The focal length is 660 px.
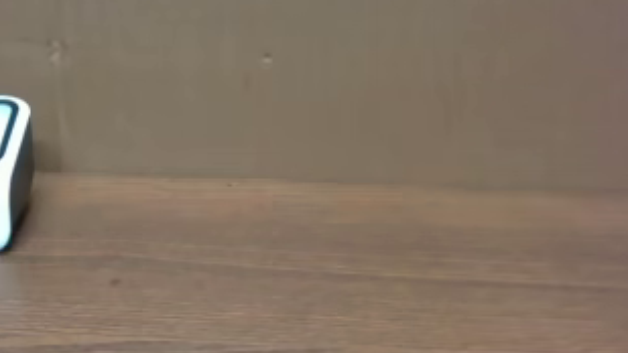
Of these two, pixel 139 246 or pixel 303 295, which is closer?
pixel 303 295

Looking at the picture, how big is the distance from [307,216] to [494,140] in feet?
0.652

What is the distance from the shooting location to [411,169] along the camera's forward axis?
656 millimetres

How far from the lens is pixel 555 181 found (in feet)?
2.215

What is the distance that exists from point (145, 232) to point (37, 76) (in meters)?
0.193

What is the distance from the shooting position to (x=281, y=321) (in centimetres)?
43.0

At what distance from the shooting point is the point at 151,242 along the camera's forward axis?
50.7cm

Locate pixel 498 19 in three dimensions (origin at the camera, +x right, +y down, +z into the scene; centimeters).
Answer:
(15.5, -13.5, 60.8)

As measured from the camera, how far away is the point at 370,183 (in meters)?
0.652

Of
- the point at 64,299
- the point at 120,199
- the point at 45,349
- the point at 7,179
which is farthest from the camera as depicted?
the point at 120,199

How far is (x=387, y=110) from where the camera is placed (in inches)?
24.83

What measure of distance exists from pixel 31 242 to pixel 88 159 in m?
0.149

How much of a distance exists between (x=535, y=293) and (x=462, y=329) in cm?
8.2

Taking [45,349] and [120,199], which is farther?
[120,199]

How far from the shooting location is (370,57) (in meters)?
0.609

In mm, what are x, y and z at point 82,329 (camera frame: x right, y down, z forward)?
(-146, 97, 396)

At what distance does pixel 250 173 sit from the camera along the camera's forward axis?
0.642m

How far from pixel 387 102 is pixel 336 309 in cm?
24.2

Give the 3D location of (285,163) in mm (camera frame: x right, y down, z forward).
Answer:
(-30, -12, 641)

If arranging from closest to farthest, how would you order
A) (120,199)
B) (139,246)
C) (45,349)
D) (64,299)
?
(45,349) → (64,299) → (139,246) → (120,199)

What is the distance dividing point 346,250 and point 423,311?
0.090 metres

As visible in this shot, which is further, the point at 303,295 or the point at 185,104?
the point at 185,104

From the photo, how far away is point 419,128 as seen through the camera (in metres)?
0.640
